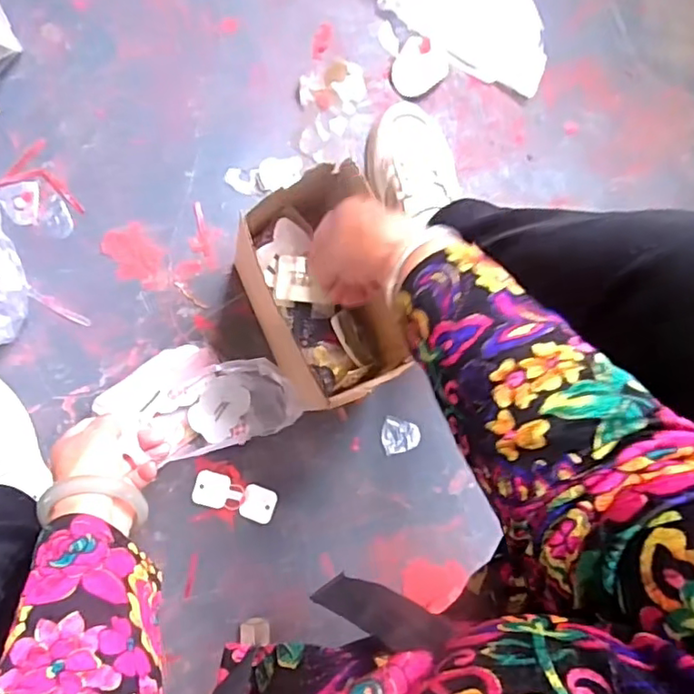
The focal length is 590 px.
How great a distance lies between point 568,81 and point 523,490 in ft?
2.111

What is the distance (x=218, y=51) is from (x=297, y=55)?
0.091 metres

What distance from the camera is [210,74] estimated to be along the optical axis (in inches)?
28.26

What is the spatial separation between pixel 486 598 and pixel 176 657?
44.5 centimetres

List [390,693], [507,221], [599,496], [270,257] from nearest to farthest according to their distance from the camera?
[390,693]
[599,496]
[507,221]
[270,257]

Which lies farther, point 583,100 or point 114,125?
point 583,100

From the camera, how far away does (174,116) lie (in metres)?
0.703

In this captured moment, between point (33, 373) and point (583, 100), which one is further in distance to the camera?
point (583, 100)

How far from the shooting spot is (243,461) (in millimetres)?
681

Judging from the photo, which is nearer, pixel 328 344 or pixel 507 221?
pixel 507 221

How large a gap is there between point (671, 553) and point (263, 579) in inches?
20.95

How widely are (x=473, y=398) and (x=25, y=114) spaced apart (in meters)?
0.612

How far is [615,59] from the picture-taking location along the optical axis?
0.825 m

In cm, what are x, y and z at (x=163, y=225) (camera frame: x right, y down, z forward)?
(-21.5, -13.5, 68.8)

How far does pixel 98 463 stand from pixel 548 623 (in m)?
0.314

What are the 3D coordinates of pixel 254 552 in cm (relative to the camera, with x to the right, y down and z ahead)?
(-11.1, 24.8, 66.9)

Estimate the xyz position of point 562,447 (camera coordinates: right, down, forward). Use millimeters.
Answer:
(107, 53, 309)

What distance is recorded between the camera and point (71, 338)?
2.157 feet

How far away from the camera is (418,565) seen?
2.359 ft

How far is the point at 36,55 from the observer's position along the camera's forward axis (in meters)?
0.672

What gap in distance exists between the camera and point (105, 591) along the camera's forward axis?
0.319m

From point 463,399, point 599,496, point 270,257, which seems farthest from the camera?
point 270,257

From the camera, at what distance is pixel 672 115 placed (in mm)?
835
